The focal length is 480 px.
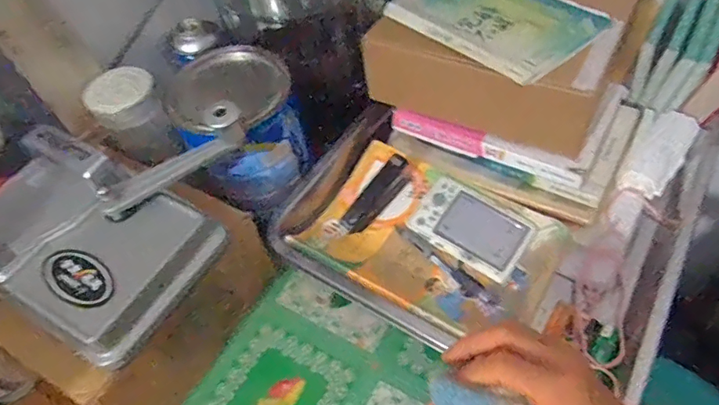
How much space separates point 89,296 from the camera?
405mm

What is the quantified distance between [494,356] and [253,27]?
439 mm

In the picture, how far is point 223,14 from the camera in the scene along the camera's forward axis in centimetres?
55.5

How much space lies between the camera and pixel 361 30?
564 mm

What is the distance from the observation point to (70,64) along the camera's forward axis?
0.497 m

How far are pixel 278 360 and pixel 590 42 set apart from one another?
1.545 feet

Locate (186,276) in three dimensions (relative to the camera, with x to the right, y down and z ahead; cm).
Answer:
(-15.2, 6.5, 44.3)

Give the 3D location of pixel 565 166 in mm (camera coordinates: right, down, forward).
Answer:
(220, -38, 498)

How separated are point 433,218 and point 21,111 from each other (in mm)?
414

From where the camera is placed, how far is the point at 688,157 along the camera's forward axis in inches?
20.99

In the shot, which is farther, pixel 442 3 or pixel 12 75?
pixel 442 3

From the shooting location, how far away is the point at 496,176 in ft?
1.804

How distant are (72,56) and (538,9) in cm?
48.4

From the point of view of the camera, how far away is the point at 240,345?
535 millimetres

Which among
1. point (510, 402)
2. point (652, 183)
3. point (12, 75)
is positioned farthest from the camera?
point (652, 183)

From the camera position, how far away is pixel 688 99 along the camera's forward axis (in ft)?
1.835

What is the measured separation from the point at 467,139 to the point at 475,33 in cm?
11.5

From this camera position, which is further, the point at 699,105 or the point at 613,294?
the point at 699,105

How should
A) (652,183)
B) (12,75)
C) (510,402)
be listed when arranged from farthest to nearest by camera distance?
(652,183), (12,75), (510,402)

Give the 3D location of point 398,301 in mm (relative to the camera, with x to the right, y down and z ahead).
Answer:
(38, 96, 466)

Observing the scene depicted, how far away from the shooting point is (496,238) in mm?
517

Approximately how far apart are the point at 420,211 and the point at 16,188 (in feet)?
1.299
